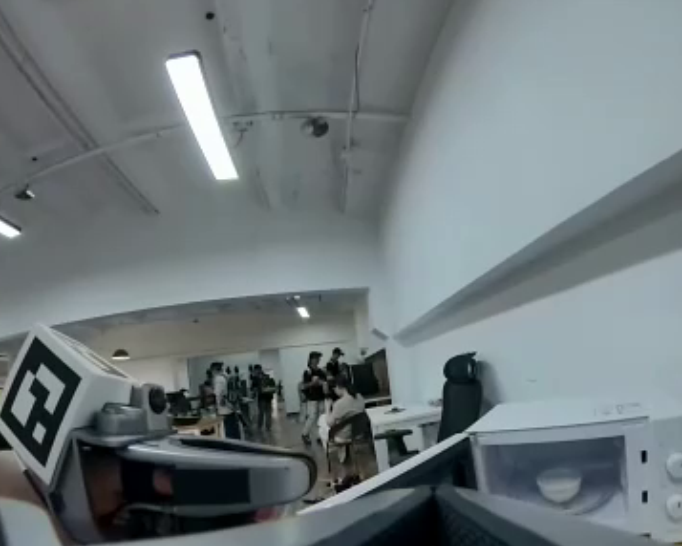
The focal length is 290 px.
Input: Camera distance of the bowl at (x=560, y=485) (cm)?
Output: 36.2 centimeters
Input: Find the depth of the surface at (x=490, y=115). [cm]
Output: 109.9 centimeters
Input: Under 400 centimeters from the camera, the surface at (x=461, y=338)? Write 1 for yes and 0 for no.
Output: 1
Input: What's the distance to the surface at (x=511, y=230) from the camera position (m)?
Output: 0.965 meters
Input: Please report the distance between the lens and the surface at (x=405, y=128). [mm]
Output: 2487 millimeters
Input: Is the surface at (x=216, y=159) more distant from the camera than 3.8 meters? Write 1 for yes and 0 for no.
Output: 0
